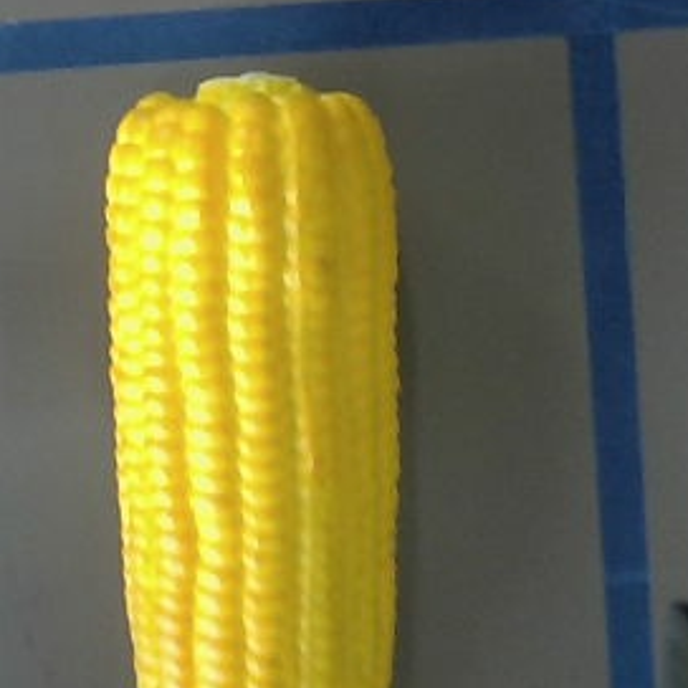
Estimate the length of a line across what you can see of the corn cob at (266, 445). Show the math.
Physical size: about 5.0 cm
Endpoints: (115, 445), (398, 445)
Size in the image = 398 - 115 = 283 px
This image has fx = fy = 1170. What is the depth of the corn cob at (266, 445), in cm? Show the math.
Depth = focal length * physical size / size in the image = 1170 * 5.0 / 283 = 20.7 cm
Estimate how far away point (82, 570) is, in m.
0.235
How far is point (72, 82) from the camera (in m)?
0.228
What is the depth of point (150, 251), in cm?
19.5
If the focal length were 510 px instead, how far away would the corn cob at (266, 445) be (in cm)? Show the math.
Depth = focal length * physical size / size in the image = 510 * 5.0 / 283 = 9.0 cm
